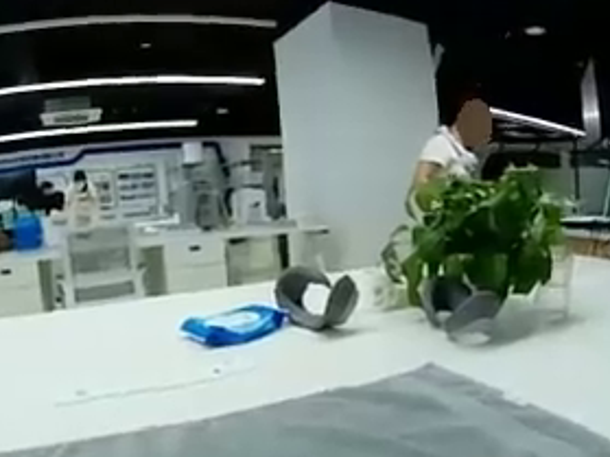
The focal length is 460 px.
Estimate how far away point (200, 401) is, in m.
0.572
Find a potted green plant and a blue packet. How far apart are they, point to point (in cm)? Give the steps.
Potted green plant: at (488, 235), depth ≈ 73.5 cm
Blue packet: at (250, 322), depth ≈ 84.2 cm
Gap across the image ≈ 45.1 cm
Depth gap = 84.2 − 73.5 = 10.7 cm
Distance = √(gap across the image² + depth gap²) = √(45.1² + 10.7²) = 46.4 cm
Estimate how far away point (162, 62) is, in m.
4.820
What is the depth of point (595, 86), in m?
1.492
